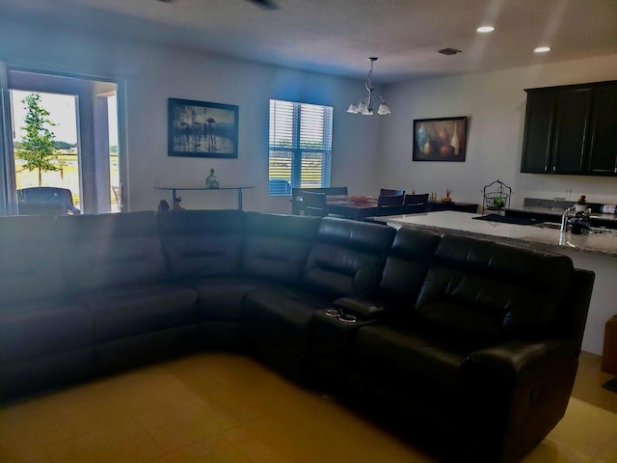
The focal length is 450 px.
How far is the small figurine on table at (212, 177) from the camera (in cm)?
579.3
